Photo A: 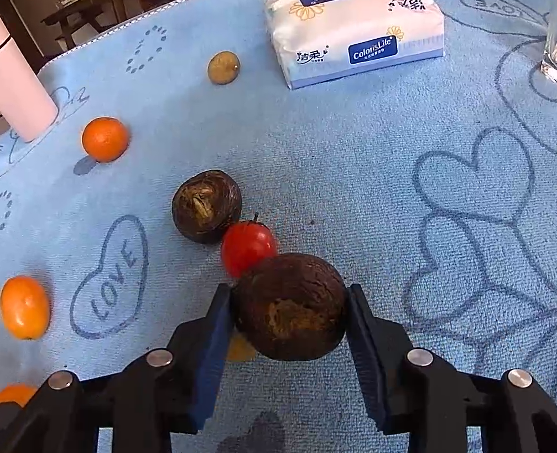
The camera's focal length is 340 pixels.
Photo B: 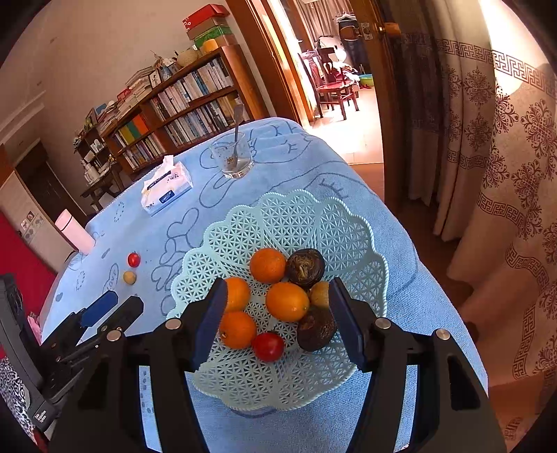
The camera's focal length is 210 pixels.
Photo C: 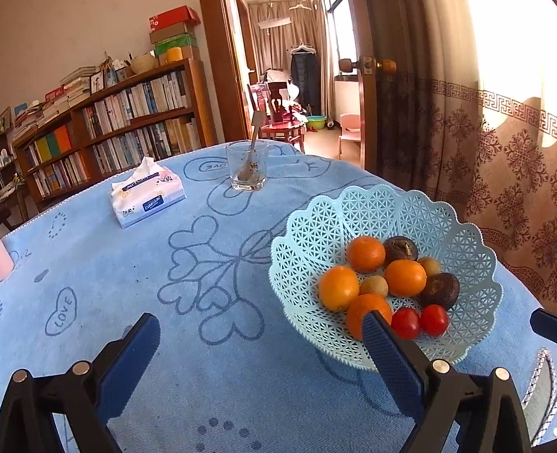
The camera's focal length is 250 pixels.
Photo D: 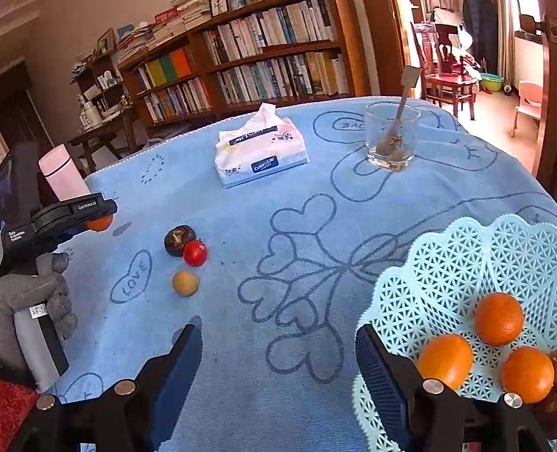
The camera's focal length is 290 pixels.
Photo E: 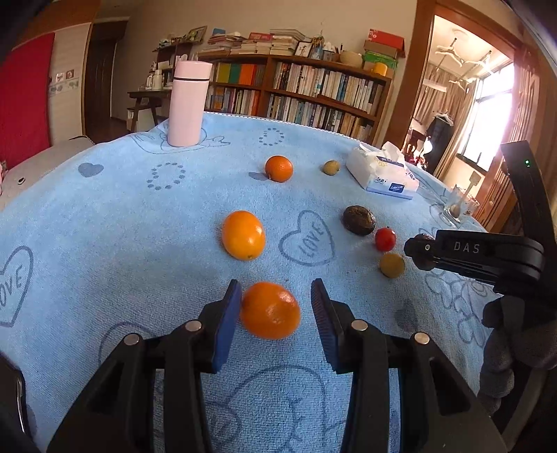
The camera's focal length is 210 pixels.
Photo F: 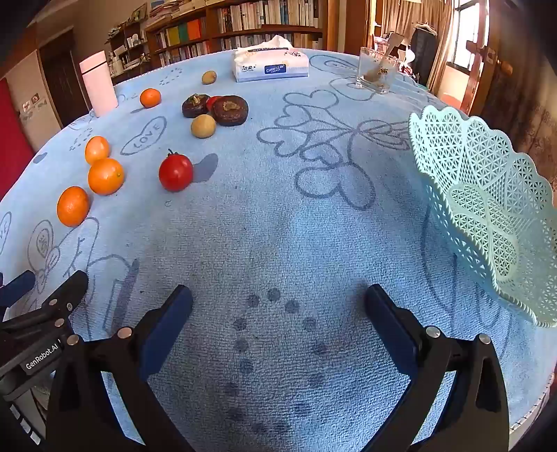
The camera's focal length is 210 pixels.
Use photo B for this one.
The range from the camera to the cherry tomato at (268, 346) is 6.6 inches.
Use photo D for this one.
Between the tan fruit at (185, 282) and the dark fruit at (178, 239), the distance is 2.6 inches.
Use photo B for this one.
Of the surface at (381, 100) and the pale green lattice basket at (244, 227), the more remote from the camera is the surface at (381, 100).
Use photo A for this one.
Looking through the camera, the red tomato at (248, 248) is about 6.0 inches away.
